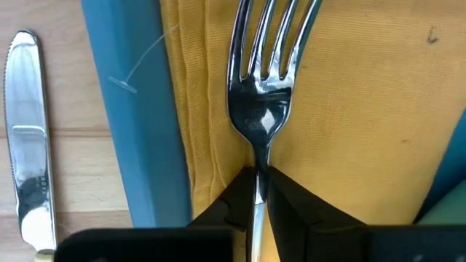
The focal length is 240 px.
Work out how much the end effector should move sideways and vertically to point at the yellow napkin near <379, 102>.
right by 2.0 inches and up by 1.4 inches
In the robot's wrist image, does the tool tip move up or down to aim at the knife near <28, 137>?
up
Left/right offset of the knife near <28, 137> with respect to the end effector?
left by 3.8 inches
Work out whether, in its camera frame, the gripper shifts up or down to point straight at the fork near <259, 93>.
up
